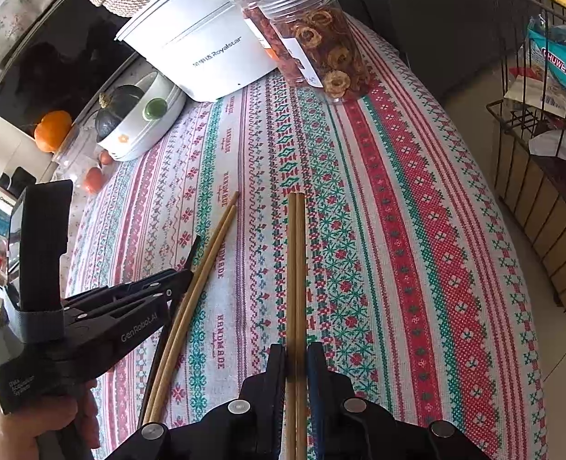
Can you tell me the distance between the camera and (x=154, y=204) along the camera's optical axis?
1.065 feet

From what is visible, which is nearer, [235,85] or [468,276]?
[468,276]

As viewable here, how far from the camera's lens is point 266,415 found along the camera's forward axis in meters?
0.070

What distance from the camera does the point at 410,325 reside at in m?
0.135

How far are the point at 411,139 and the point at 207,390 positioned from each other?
241 millimetres

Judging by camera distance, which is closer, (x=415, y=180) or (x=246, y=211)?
(x=415, y=180)

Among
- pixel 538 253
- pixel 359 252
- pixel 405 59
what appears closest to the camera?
pixel 359 252

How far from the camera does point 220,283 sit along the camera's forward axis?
0.713 feet

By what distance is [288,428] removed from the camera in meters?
0.103

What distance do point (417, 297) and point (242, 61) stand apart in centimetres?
30.7

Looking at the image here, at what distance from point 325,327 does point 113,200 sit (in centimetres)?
41.1

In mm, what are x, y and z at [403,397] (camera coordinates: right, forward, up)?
(63, 118, -85)

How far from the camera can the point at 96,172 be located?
460mm

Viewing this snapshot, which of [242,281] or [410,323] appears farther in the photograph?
[242,281]

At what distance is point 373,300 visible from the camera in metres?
0.153

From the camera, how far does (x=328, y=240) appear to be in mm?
187

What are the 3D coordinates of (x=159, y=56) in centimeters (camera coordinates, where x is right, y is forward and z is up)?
(-15.4, 28.2, 22.4)

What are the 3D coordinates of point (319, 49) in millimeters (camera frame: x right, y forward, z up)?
(27, 197, 149)

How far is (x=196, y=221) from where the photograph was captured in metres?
0.268

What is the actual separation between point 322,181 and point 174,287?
14.3cm

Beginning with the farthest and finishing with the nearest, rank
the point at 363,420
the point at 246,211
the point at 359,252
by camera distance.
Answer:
1. the point at 246,211
2. the point at 359,252
3. the point at 363,420

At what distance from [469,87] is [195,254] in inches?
28.11

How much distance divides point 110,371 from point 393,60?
45.3cm
